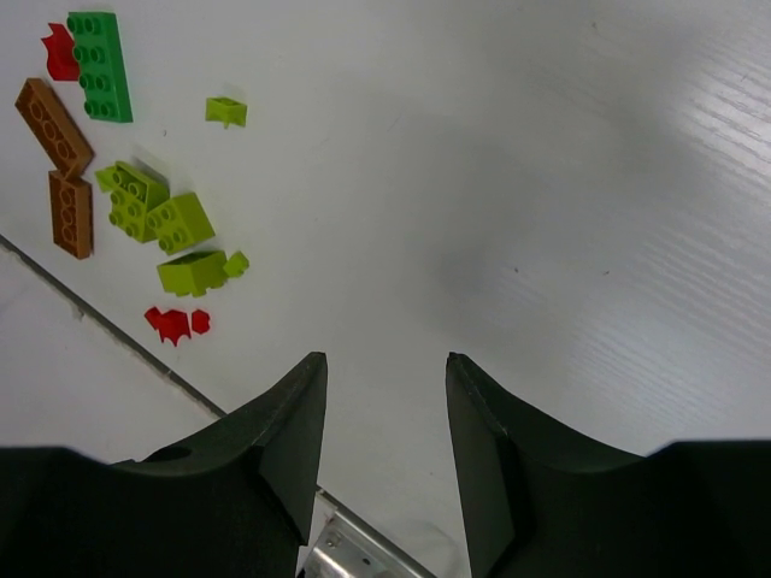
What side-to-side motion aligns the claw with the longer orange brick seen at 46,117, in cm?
Left 24.6 cm.

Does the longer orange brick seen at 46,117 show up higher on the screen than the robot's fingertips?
Yes.

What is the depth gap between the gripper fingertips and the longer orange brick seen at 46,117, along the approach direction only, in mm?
240 mm.

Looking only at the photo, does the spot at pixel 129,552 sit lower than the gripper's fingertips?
Yes.

